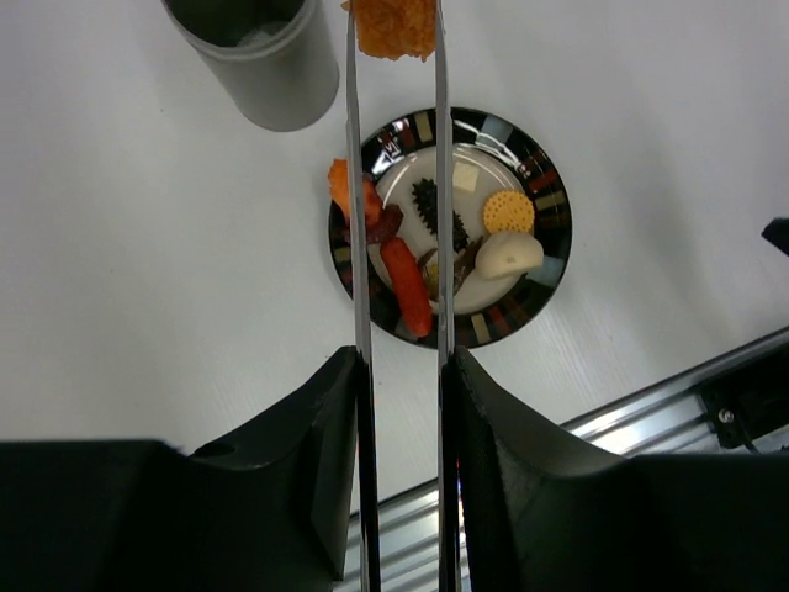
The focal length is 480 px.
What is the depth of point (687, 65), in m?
0.475
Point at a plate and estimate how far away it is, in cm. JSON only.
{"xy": [398, 154], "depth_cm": 45.0}
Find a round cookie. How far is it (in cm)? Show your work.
Location: (508, 210)
Edges: (482, 212), (534, 210)
Span in pixels = sqrt((534 - 482)^2 + (212 - 210)^2) = 52 px
Real span: about 4.8 cm
Distance from the camera = focal length * real span / span in pixels = 480 * 4.8 / 52 = 44.3 cm
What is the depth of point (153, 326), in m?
0.458
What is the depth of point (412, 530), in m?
0.464
